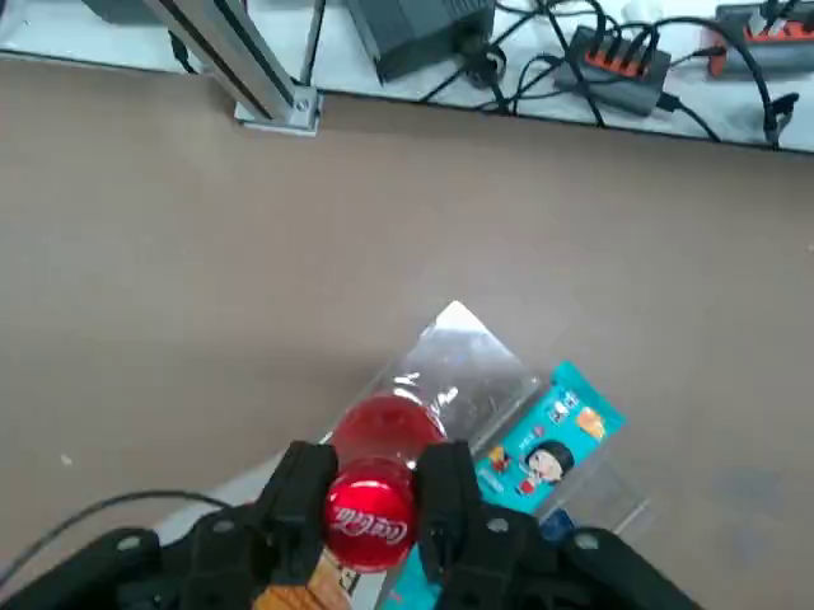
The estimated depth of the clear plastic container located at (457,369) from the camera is 318 millimetres.
